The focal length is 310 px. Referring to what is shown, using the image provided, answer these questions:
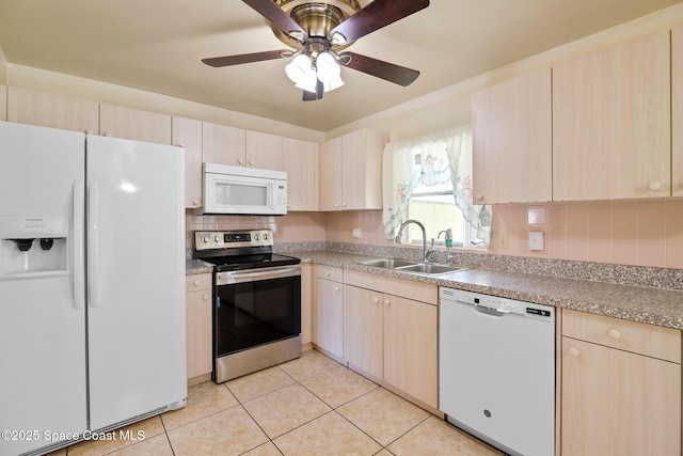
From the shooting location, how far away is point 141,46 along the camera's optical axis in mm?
1960

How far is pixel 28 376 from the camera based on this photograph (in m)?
1.56

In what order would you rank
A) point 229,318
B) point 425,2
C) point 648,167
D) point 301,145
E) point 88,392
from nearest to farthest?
point 425,2 → point 648,167 → point 88,392 → point 229,318 → point 301,145

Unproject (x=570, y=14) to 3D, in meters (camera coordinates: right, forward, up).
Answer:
(1.19, 1.64, 1.11)

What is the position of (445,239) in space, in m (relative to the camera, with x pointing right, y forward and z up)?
(0.83, 2.50, -0.09)

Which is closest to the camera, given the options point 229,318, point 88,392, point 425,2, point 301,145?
point 425,2

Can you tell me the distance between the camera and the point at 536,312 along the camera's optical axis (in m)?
1.47

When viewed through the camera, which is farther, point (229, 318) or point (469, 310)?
point (229, 318)

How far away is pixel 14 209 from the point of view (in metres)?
1.52

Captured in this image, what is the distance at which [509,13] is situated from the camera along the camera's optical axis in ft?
5.35

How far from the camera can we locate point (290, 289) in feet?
8.94

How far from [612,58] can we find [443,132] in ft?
3.68

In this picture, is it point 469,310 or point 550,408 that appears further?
point 469,310

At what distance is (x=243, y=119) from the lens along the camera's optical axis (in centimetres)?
319

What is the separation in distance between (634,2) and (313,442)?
2.81m

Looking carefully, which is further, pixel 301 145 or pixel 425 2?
pixel 301 145

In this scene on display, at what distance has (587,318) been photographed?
4.41 feet

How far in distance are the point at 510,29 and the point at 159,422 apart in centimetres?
309

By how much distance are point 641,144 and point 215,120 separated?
10.2 feet

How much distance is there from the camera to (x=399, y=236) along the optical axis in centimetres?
283

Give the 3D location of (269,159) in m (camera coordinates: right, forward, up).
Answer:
(-0.68, 2.99, 0.65)

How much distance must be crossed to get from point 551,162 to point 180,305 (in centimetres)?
232

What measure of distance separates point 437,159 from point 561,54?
1006mm
